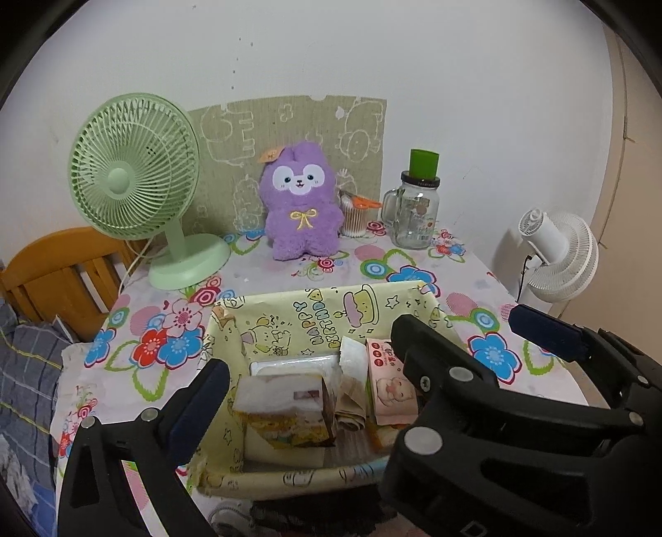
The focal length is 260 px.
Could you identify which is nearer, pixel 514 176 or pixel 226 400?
pixel 226 400

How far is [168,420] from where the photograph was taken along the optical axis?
6.4 centimetres

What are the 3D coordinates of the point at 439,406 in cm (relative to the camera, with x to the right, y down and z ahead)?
(2.5, 2.8, 5.2)

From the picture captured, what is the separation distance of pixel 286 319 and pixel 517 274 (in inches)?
38.77

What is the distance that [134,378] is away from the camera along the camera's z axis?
0.776ft

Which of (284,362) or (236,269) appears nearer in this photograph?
(284,362)

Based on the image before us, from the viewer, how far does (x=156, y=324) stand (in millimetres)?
314

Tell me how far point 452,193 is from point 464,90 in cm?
27.8

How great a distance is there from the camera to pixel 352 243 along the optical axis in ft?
1.608

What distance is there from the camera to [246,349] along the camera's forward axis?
0.243 metres

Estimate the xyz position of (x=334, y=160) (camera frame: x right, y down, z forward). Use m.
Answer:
(0.001, -0.267, 0.485)

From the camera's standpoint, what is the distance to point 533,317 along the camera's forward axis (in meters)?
0.117

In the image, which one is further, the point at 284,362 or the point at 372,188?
the point at 372,188

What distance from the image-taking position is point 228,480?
0.323 feet

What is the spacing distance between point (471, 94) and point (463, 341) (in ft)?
1.851

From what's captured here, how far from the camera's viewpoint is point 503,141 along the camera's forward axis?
19.23 inches

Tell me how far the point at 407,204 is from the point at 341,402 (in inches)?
14.34
